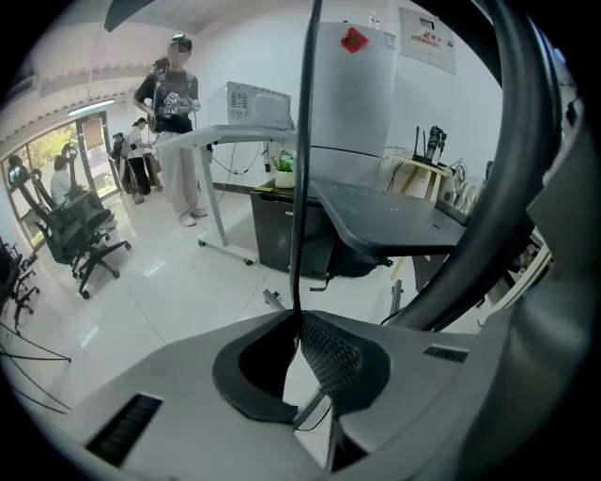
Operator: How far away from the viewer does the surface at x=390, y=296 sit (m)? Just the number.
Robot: 0.739
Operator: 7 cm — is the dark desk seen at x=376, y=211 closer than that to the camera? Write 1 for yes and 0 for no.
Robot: 0
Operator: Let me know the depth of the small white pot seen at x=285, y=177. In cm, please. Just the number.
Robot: 62.8
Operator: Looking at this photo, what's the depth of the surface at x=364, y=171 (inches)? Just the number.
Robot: 31.2
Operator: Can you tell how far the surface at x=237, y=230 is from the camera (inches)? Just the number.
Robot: 47.4
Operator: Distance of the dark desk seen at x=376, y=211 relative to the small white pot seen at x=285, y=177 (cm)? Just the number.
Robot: 55.9
